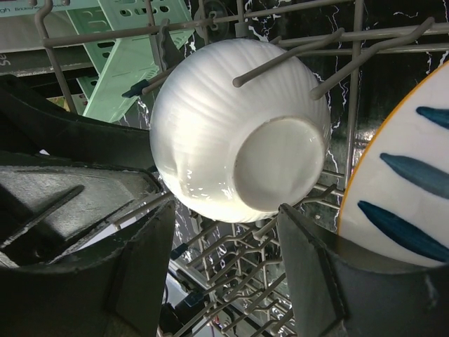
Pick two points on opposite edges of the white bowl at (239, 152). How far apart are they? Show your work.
Physical size ≈ 9.2 cm
Edges: (159, 170), (308, 96)
Apparent size = √((308 - 159)² + (170 - 96)²) = 166 px
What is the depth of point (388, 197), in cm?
8.1
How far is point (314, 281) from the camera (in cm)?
8.5
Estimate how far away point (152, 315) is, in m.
0.105
